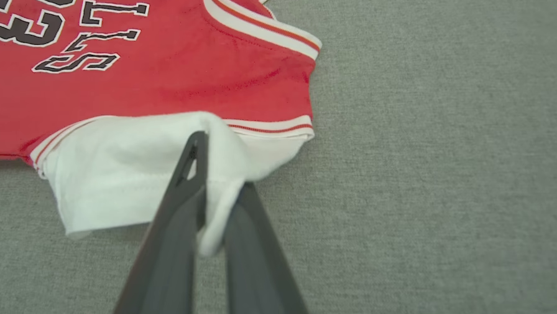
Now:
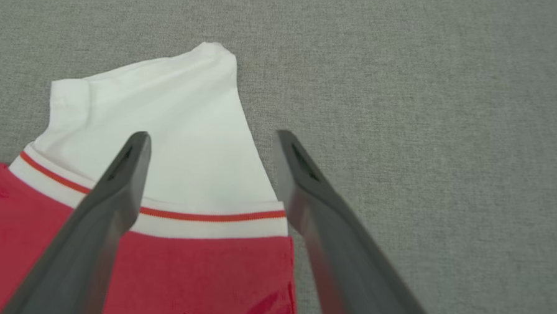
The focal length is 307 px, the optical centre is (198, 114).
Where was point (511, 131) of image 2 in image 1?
[464, 8]
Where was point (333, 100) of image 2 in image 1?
[306, 8]
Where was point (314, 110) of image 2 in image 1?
[290, 14]
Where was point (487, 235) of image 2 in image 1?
[454, 74]
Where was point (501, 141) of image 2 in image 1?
[456, 15]
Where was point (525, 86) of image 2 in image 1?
out of view
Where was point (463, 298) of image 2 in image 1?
[440, 118]
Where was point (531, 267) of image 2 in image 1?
[506, 94]
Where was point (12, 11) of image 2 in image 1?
out of view
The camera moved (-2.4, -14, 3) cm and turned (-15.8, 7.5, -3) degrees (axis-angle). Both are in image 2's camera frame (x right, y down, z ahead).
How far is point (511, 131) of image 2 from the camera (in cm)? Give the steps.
Match in image 1: (464, 8)
Lens distortion: too large to triangulate
Estimated depth ≈ 18.6 cm
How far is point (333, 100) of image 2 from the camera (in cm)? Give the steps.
Match in image 1: (306, 8)
Lens distortion: small
Without the rotation = (306, 8) rotated by (15.8, -7.5, 3) degrees = (283, -87)
Parallax in y = -87 - 100 = -187 px
Pixels from centre = -87 - 114 = -201 px
Depth = (focal length · move down - pixels from centre · move ahead) / parallax = (307 · (-14) - (-201) · 3) / (-187) = (-4298 - (-603)) / (-187) = -3695 / (-187) = 19.8 cm
